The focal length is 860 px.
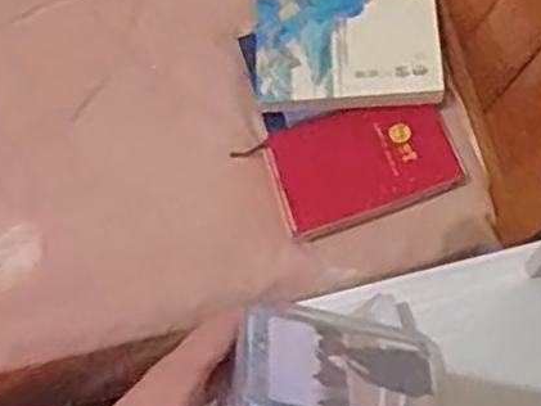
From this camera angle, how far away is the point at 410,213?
1.061m

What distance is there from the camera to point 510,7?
1.012 m

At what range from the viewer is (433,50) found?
42.14 inches

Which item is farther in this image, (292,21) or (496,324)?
(292,21)

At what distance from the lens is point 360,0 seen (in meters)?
1.116

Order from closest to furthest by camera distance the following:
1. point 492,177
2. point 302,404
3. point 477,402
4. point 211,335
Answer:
point 302,404 → point 211,335 → point 477,402 → point 492,177

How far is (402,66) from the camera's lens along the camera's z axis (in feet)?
3.498

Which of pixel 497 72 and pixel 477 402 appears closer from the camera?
pixel 477 402

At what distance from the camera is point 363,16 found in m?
1.093

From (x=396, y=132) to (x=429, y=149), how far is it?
4.8 cm

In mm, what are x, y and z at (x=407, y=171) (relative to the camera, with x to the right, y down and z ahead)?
(176, -40, 1073)

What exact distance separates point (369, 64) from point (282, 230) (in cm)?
23.6

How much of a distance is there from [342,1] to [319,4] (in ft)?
0.109

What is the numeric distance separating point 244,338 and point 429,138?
2.281 ft

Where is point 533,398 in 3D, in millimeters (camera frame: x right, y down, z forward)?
(231, 171, 729)

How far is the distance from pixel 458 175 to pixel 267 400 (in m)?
0.711

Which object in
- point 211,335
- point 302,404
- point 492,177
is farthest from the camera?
point 492,177

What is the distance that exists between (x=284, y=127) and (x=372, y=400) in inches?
28.81

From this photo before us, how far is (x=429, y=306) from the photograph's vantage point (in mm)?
790

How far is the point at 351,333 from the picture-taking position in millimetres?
439

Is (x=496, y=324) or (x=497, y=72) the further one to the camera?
(x=497, y=72)

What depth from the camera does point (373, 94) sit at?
107.9cm

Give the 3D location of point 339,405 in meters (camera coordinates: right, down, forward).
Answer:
(0.033, 0.094, 0.395)
